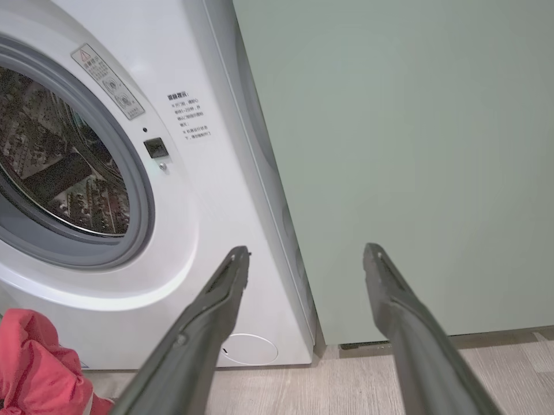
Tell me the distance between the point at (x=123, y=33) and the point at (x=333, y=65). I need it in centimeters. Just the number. 19.3
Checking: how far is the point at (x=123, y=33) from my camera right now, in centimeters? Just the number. 26.1
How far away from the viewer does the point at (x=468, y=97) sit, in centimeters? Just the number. 25.2
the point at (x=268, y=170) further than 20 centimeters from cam Yes.
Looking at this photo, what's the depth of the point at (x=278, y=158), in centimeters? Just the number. 31.2
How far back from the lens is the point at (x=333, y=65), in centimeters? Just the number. 25.5
